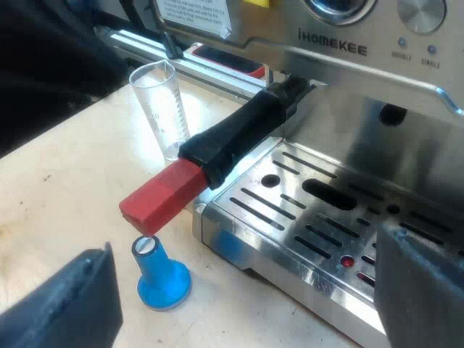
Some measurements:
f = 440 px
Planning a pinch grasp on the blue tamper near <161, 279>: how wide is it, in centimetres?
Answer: 4.7 cm
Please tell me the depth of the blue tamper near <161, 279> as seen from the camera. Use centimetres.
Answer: 39.9 cm
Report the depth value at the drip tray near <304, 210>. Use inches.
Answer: 15.7 in
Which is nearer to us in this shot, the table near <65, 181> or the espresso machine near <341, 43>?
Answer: the espresso machine
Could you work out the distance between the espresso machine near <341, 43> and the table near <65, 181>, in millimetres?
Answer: 467 mm
